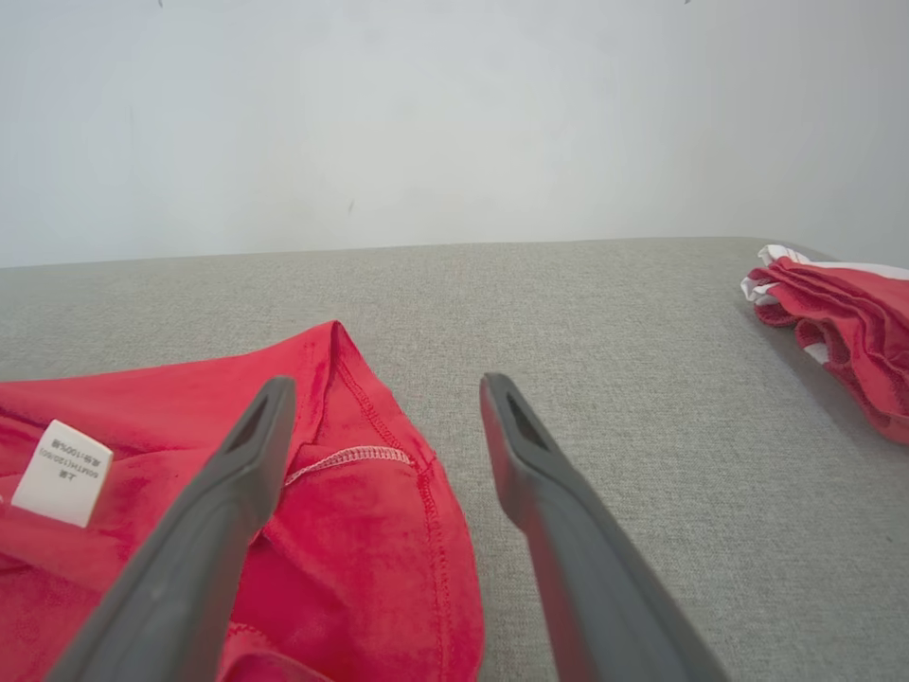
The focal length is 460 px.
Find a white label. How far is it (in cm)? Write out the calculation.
Pixel: (68, 465)
Edges: (47, 516), (80, 433)
Span in the image = sqrt((80 - 47)**2 + (516 - 433)**2) = 89 px
True span ~ 3.1 cm
Depth = focal length * true span / span in the image = 460 * 3.1 / 89 = 16.0 cm
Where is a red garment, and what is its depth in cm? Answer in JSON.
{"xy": [359, 609], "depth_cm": 16.0}
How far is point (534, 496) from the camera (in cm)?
7.8
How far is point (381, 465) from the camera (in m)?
0.198
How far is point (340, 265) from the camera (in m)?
0.421
